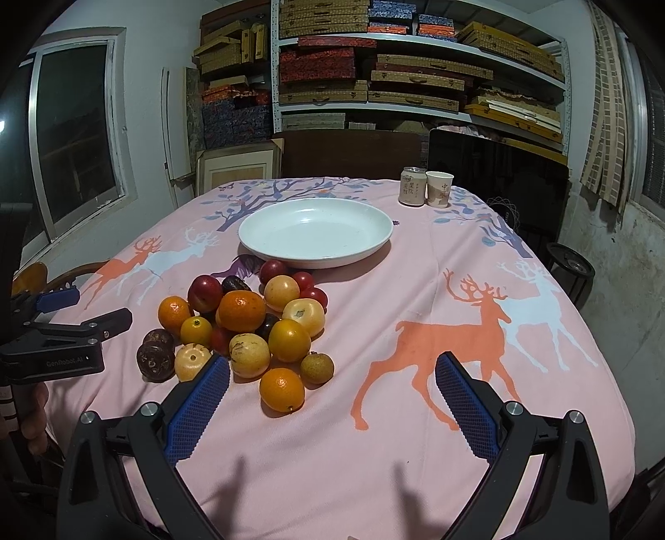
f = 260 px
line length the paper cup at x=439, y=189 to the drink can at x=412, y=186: 7 centimeters
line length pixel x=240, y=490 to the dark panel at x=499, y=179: 163 centimeters
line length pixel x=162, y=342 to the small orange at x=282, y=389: 14 centimeters
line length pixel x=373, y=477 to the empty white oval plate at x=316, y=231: 39 centimeters
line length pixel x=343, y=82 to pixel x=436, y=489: 162 centimeters
